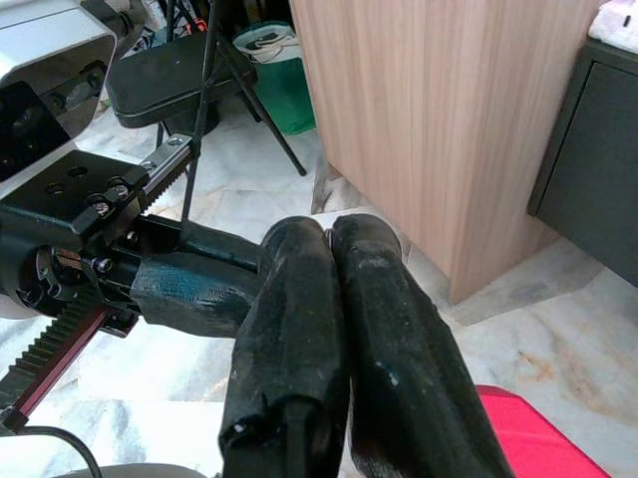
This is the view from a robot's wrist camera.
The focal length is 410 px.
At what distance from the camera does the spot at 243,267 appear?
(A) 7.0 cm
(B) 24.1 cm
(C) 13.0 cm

C

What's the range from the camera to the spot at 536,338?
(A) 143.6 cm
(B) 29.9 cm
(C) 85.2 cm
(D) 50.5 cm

C

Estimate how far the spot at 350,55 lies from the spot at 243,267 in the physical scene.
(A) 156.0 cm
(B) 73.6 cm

B

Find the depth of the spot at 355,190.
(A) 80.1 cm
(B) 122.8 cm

B

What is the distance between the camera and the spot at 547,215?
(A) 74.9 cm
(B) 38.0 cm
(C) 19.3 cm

A

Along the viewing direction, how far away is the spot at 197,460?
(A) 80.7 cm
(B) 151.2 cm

A

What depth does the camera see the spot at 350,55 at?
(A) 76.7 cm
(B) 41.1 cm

A

